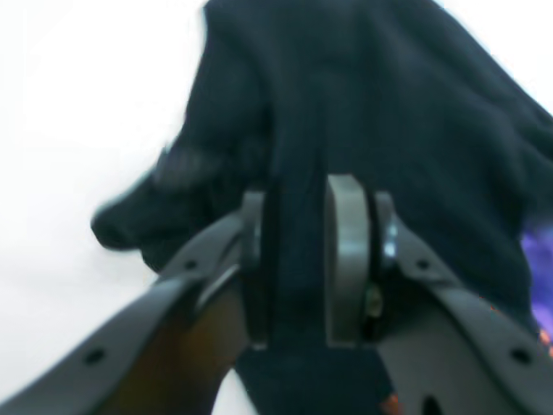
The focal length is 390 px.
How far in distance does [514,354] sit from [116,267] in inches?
9.78

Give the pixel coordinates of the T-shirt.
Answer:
(385,92)

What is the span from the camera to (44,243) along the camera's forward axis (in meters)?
0.282

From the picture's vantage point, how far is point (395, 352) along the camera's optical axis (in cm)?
8.6

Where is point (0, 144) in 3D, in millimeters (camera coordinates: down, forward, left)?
(-43, 295, 191)

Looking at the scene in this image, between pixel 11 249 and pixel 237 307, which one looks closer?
pixel 237 307

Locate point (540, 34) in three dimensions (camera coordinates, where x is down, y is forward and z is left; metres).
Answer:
(-0.084, 0.183, -0.128)

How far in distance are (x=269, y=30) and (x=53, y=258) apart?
0.208 meters

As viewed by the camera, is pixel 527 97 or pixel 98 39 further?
pixel 98 39

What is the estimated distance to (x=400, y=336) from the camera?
0.083 m

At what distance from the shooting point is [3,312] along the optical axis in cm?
29.6

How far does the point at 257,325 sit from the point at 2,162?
27.7 centimetres

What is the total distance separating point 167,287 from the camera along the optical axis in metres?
0.079

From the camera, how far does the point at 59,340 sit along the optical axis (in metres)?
0.279

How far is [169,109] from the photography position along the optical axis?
0.810ft

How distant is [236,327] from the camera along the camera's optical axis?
0.305 ft

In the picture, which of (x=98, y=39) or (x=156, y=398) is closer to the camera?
(x=156, y=398)

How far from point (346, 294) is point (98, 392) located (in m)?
0.054
